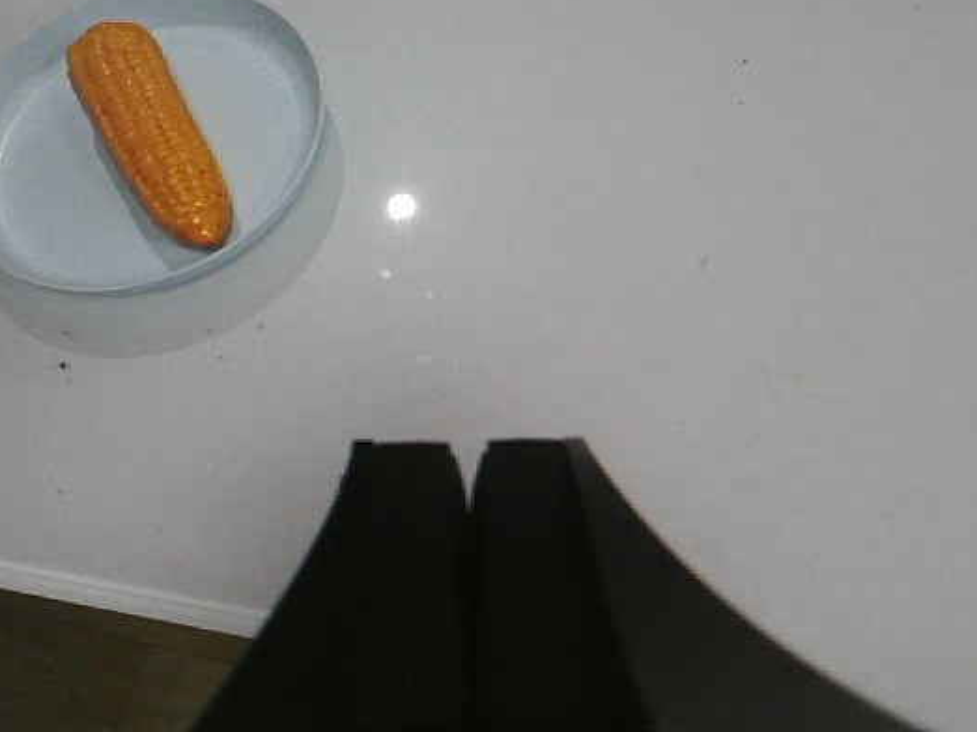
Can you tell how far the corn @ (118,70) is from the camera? Roughly 434 mm
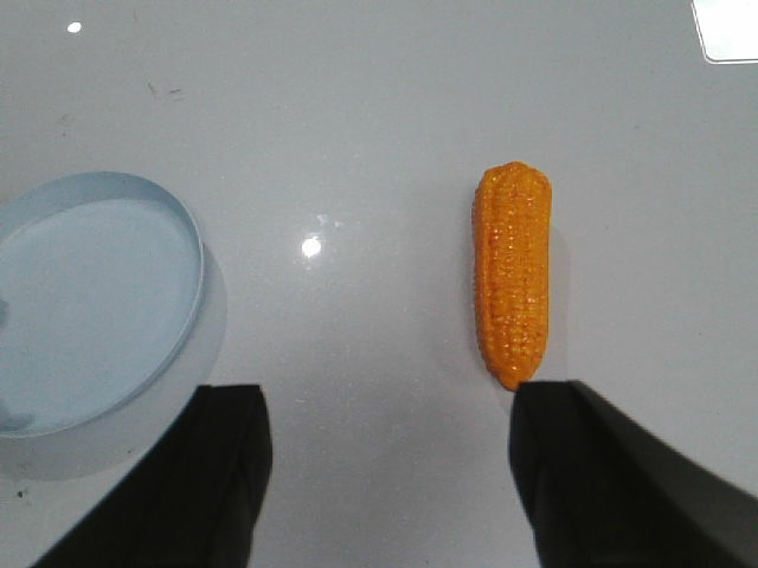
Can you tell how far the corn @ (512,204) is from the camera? Roughly 335 mm
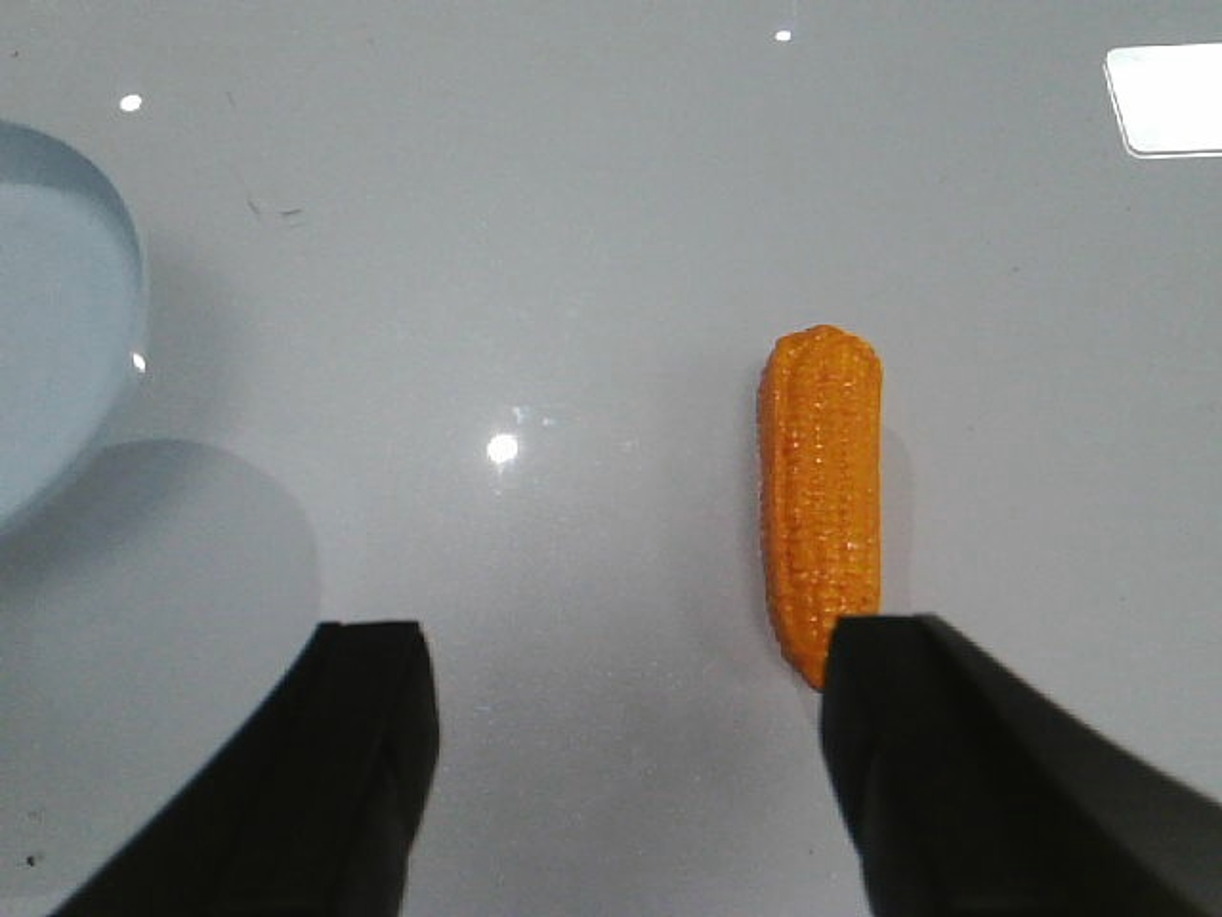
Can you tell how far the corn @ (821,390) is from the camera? Roughly 342 mm
